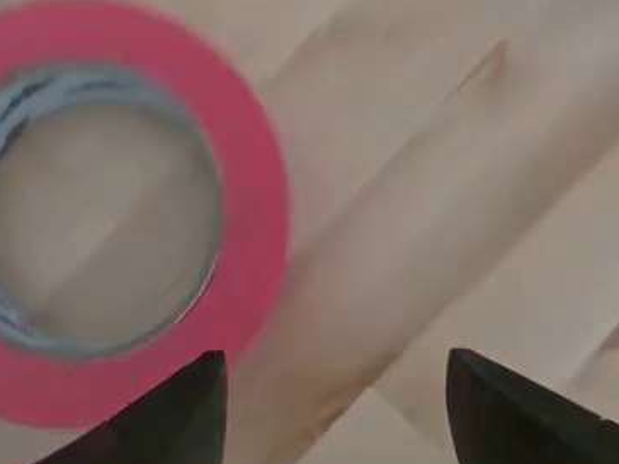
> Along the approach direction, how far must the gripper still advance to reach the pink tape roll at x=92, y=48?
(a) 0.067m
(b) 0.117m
a
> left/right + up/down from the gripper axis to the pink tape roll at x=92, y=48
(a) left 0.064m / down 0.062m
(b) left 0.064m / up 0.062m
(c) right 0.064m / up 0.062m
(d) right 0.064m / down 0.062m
b
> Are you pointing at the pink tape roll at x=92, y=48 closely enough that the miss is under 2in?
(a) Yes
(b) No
b
